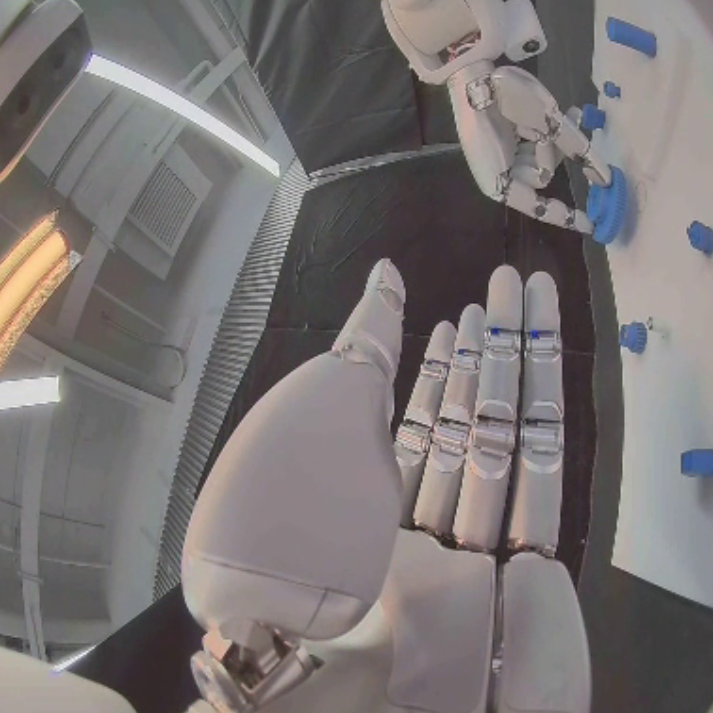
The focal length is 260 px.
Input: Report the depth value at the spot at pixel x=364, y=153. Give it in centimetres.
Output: 115.7
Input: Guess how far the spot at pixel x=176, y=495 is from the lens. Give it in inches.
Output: 48.0
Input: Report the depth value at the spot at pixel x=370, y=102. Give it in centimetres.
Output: 94.4
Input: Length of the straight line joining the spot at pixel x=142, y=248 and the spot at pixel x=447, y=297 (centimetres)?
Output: 215.0
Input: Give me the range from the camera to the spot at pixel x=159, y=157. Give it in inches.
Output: 50.8
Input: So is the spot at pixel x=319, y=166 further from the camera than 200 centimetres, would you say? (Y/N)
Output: N
